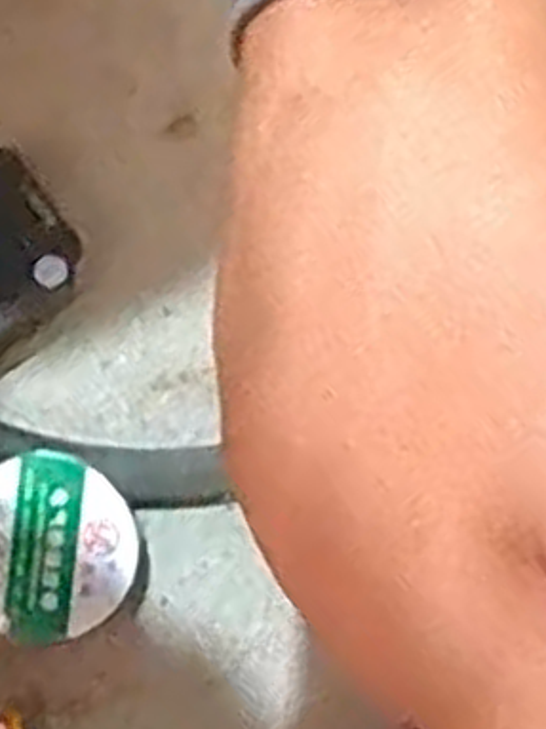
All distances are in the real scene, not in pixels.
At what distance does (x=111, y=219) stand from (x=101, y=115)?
40mm

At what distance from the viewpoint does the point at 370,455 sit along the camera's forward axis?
0.474 feet

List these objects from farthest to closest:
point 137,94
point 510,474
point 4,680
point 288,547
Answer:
point 137,94 > point 4,680 > point 288,547 > point 510,474

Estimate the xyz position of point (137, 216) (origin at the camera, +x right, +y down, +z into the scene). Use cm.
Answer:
(-4.5, -4.9, 44.5)

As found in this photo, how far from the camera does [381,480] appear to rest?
5.68 inches

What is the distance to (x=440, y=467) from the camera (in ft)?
0.460

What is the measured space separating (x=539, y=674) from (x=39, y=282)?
29.0cm

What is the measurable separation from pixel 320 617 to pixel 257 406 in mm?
27

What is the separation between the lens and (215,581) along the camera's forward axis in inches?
16.03

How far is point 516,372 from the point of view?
13.8 cm

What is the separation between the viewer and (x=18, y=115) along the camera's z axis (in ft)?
1.487

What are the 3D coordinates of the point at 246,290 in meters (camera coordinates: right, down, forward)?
(-0.003, -0.009, 0.159)

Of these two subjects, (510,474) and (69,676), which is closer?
(510,474)

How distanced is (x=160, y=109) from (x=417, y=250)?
328 millimetres

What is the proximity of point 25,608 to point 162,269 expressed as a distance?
123 mm

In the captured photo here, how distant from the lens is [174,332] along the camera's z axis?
0.434 meters

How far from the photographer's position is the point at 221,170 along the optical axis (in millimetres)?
454

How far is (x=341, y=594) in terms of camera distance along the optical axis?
0.508 ft

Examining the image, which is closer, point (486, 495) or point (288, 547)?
point (486, 495)

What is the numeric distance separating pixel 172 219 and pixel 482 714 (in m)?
0.317

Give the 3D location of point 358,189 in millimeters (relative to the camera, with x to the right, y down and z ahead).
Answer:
(9, -19, 149)

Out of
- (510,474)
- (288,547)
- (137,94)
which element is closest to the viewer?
(510,474)
